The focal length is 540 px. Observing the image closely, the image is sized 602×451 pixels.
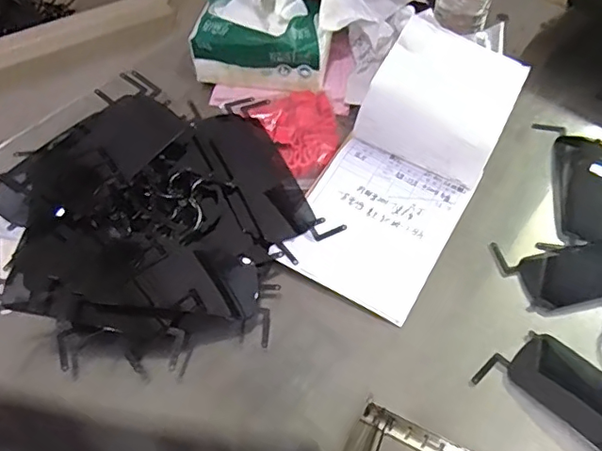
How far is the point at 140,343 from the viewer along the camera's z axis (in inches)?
18.71

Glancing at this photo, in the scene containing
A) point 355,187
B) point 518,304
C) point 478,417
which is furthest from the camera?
point 355,187

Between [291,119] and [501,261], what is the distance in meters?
0.277

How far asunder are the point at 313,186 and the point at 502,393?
0.895 ft

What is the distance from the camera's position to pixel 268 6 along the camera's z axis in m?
0.615

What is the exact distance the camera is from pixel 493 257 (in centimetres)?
53.0

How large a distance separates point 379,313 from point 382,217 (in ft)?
0.355

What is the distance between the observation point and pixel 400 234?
54.8 centimetres

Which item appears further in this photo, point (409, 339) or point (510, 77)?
point (510, 77)

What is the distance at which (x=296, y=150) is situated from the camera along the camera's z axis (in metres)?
0.599

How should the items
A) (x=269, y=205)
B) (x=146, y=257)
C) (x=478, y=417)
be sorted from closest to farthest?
(x=478, y=417), (x=146, y=257), (x=269, y=205)

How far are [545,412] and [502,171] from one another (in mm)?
256

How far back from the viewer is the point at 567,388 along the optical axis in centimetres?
60.0

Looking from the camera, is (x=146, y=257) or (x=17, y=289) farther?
(x=146, y=257)

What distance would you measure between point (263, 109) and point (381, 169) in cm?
15.0

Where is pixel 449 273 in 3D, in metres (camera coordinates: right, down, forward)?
(0.145, 0.047, 0.519)

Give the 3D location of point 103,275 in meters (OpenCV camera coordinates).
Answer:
(-0.232, 0.059, 0.634)

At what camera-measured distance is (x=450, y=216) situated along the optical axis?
1.826 ft

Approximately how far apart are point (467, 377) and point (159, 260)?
391mm

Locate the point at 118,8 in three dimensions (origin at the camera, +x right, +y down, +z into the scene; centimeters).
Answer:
(-31.2, -37.0, 92.8)

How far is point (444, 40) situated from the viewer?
60.4 centimetres

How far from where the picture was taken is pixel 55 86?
983 mm

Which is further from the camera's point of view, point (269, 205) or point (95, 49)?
point (95, 49)
